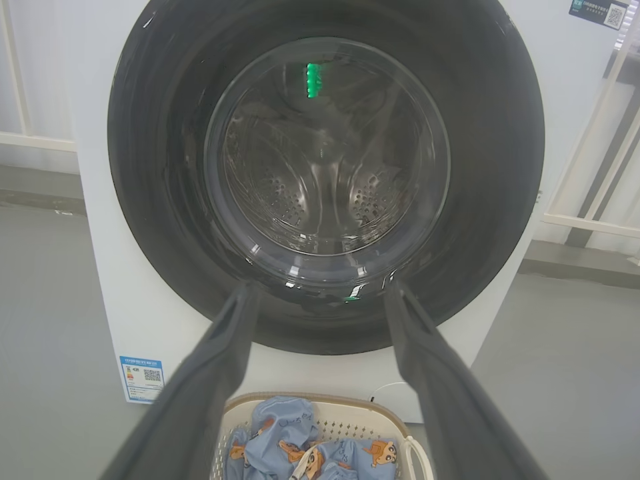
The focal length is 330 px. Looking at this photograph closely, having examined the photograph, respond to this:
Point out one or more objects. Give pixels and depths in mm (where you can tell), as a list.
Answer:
- glass (324, 167)
- door (157, 167): 383 mm

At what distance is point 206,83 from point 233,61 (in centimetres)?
3.7

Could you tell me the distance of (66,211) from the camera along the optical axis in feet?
4.161

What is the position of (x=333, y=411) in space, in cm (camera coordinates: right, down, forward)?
(2.2, 27.1, 50.7)

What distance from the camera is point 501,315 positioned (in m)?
1.029

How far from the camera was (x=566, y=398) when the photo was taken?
0.746 m

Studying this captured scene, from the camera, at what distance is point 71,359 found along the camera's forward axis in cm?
66.9

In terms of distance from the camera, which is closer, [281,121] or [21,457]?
[281,121]

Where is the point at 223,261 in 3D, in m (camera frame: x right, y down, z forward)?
(-0.126, 0.028, 0.437)

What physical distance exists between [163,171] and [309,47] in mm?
211

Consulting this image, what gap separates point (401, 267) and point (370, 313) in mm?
77

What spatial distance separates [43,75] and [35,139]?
231mm

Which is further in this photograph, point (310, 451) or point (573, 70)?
point (310, 451)

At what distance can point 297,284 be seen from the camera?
1.555 feet

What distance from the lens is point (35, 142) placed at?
4.002 ft

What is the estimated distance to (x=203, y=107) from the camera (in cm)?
37.6

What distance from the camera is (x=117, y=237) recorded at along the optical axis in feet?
1.439

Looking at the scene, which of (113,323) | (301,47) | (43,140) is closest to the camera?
(301,47)
